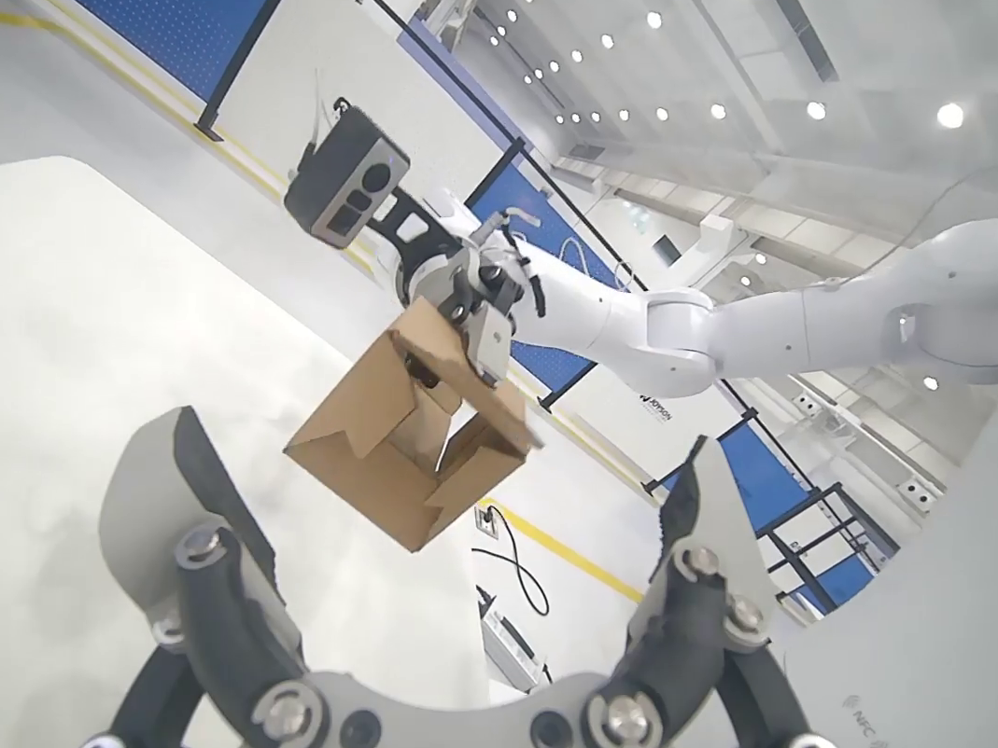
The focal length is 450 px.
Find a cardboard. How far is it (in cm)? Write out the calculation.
Pixel: (374, 443)
Edge pixels: (350, 371), (480, 498)
Span in pixels = sqrt((480 - 350)**2 + (498 - 371)**2) = 182 px
Real span ~ 7.9 cm
Depth = focal length * real span / span in pixels = 450 * 7.9 / 182 = 19.5 cm
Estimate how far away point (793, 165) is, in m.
4.82
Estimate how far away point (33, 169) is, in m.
0.40
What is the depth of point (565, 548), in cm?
216.7
